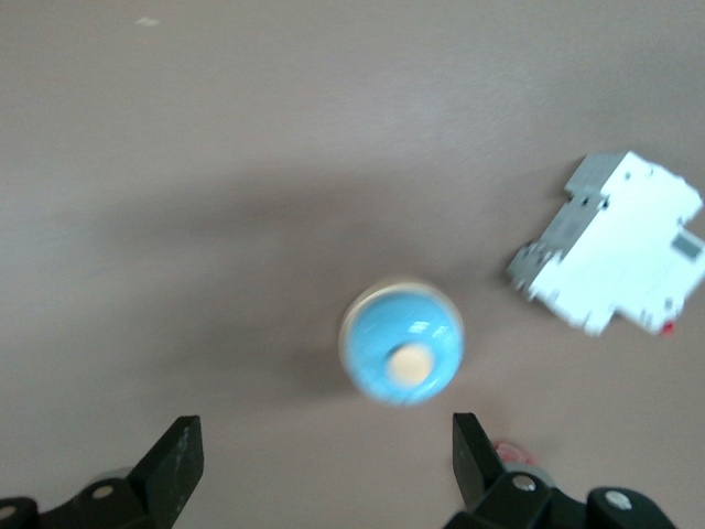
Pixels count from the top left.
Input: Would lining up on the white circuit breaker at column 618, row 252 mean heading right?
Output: yes
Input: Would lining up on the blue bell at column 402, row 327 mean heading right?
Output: yes
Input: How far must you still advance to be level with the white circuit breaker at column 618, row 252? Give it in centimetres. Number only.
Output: 3.5
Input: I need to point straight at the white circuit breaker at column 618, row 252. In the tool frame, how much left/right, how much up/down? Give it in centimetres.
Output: right by 13.1, up by 6.2
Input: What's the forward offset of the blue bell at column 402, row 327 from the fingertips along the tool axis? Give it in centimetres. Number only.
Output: 3.9
